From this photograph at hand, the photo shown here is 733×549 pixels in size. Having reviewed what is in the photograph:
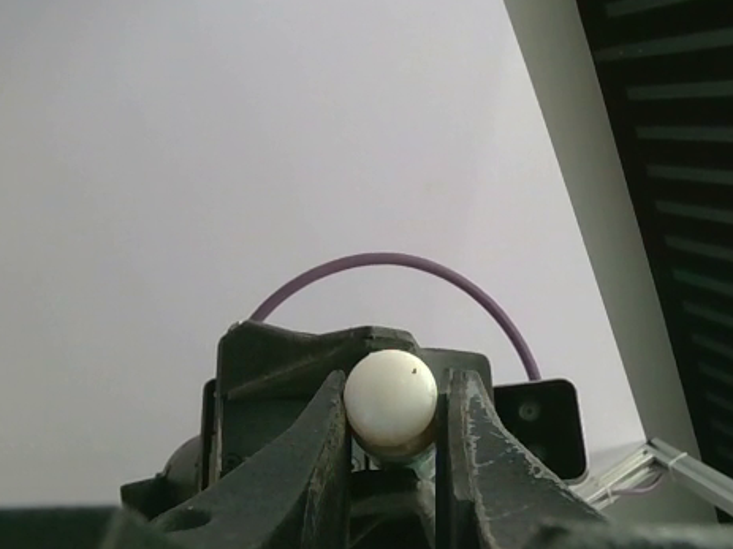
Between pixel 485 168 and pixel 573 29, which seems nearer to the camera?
pixel 485 168

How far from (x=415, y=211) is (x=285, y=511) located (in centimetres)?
76.3

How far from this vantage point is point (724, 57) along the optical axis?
6.713ft

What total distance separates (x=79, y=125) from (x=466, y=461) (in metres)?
0.726

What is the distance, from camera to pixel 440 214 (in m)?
0.834

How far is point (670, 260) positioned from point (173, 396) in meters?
2.432

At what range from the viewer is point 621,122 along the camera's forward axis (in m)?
2.553

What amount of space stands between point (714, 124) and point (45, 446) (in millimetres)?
2222

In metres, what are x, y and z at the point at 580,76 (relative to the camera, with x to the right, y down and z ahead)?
(0.820, -0.758, 2.514)

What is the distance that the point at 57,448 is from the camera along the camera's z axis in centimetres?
76.4

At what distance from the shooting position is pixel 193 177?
29.91 inches

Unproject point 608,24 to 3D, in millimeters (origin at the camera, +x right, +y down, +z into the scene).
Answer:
(891, -919, 2392)

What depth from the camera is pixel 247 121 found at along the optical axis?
76.4cm

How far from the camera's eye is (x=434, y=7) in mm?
795

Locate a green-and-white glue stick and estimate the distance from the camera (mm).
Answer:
[390, 401], 120 mm

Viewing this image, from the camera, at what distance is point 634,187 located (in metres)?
2.648

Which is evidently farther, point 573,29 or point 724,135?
point 573,29

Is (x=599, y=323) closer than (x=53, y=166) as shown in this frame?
No
